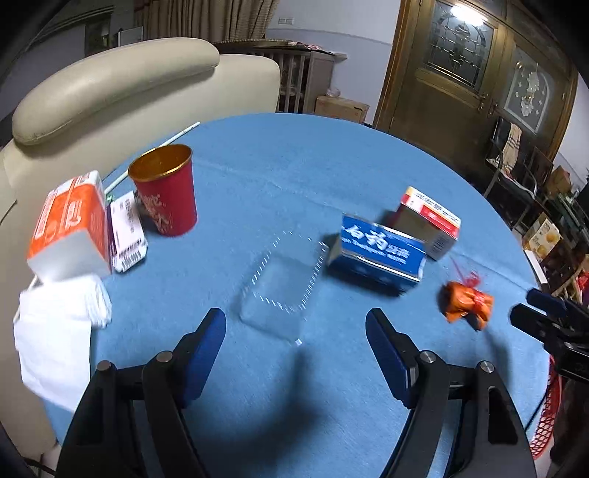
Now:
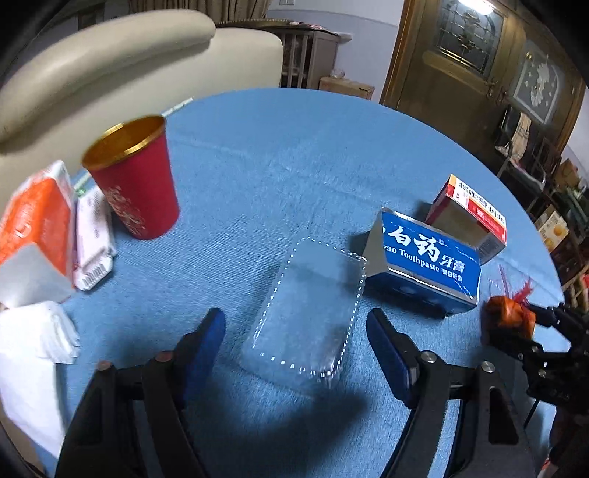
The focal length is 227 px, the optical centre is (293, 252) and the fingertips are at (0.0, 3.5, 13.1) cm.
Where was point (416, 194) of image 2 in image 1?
[384, 204]
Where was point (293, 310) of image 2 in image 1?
[276, 284]
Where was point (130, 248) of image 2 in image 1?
[158, 242]
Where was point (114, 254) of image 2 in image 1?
[147, 245]
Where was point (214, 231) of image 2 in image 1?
[221, 232]
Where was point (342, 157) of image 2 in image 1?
[324, 176]
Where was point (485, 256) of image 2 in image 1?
[440, 250]
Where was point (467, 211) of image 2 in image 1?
[419, 214]
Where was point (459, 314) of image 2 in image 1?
[409, 291]
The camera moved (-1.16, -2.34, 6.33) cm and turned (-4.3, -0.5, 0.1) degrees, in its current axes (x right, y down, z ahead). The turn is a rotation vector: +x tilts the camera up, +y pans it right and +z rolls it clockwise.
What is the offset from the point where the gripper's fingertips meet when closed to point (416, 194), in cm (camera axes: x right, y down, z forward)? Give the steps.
In image 1: (384, 204)
Lens distortion: too large to triangulate
Depth: about 23.1 cm
Right of the camera: about 14.5 cm
Down from the camera: about -6.8 cm
From the fingertips = (right, down, depth) - fingertips = (14.5, -6.8, 23.1) - (0.0, 3.5, 13.1) = (14.5, -10.3, 10.0) cm
Would closing now pinch that exact spot? no
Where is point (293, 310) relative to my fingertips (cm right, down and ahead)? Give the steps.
In image 1: (276, 284)
Lens distortion: small
With the camera's turn undone = (276, 284) rotated by (4.3, 0.5, -0.1) degrees = (278, 267)
Shift in y = 267 - 310 = -43 px
Pixels from centre = 267 - 252 = 15 px
Depth = (focal length * move down - pixels from centre * move ahead) / shift = (227 * (-2.34) - 15 * 6.33) / (-43) = (-531.18 - 94.95) / (-43) = -626.13 / (-43) = 14.6 cm
Right of the camera: about 0.0 cm
Down from the camera: about 3.9 cm
From the fingertips = (right, down, depth) - fingertips = (0.0, 3.9, 14.6) - (0.0, 3.5, 13.1) = (0.0, 0.4, 1.5) cm
Would closing now pinch that exact spot? maybe
